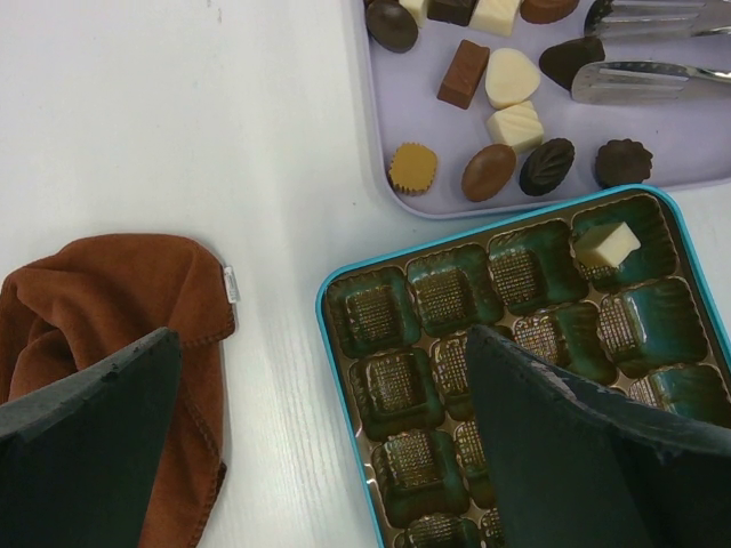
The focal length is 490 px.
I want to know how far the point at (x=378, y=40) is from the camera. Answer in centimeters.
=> The camera is 30.9cm from the point at (x=378, y=40).
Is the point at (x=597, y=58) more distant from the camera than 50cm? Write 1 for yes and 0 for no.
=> 0
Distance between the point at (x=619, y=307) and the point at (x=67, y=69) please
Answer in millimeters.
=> Around 390mm, point to point.
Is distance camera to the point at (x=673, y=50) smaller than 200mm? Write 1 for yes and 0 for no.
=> 0
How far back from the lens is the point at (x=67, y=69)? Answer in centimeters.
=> I'd say 33.5cm.
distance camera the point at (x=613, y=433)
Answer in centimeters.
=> About 7.6cm.
